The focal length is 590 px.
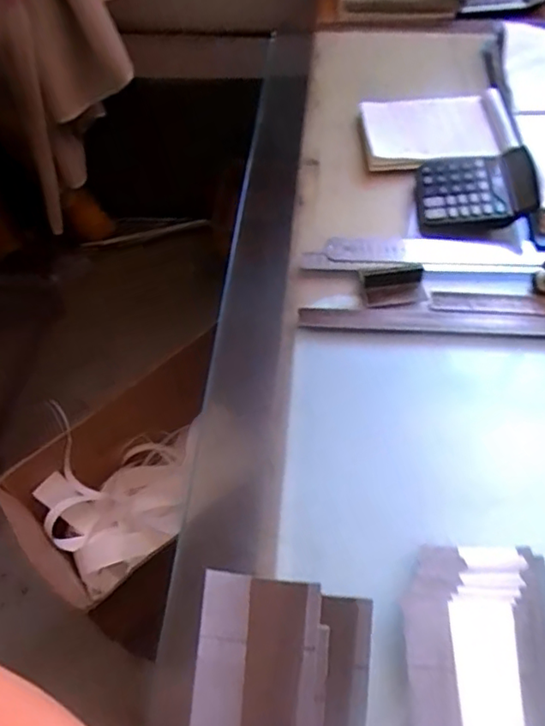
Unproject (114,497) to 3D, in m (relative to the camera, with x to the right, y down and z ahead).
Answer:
(-0.279, 0.237, 1.061)

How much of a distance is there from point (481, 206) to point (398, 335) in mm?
230

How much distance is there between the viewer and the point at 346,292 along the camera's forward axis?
0.68m

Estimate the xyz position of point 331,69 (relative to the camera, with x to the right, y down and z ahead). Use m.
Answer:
(0.099, -0.497, 0.978)

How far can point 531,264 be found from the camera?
0.71m

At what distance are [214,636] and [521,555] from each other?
0.868 ft

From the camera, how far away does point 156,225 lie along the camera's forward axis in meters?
1.90

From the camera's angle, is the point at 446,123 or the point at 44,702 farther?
the point at 446,123

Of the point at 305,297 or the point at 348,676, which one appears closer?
the point at 348,676

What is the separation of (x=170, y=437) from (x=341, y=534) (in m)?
0.67

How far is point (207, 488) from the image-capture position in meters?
1.08

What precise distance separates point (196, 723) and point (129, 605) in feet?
1.29

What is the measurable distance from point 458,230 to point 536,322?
0.16 m

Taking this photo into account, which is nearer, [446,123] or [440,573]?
[440,573]

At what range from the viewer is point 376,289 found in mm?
684

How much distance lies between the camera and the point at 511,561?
49.2 cm

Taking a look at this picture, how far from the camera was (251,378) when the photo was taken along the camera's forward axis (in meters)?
1.06

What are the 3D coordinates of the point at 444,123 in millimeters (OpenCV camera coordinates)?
(264, -369, 882)

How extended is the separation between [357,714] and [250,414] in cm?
65.2

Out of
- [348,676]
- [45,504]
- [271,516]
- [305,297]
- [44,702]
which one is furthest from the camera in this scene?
[45,504]

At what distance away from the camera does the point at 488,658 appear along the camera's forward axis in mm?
453

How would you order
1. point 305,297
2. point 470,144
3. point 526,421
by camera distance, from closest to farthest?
point 526,421
point 305,297
point 470,144

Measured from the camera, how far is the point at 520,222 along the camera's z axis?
2.384 ft
